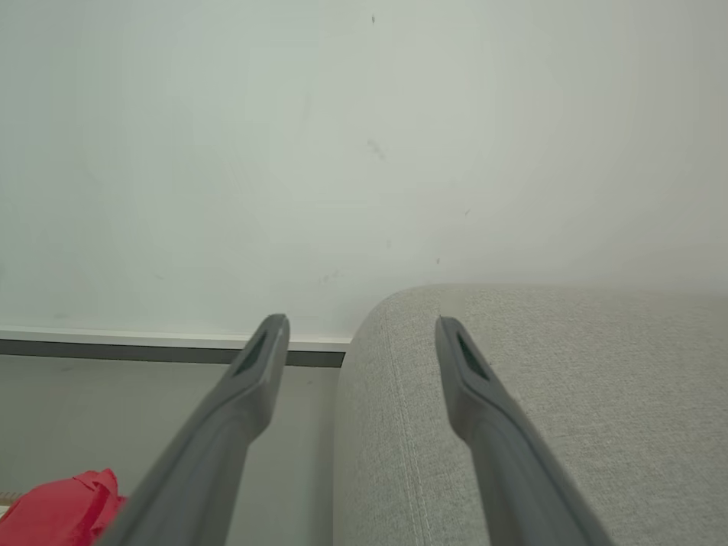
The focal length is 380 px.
* **estimated 3D distance, point (x=277, y=453) to point (x=605, y=28):** 78.8 centimeters
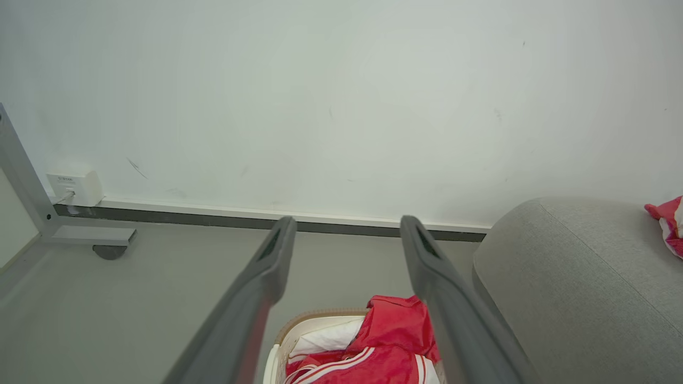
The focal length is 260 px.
* **estimated 3D distance, point (x=502, y=51) to point (x=132, y=350):** 100.6 centimeters
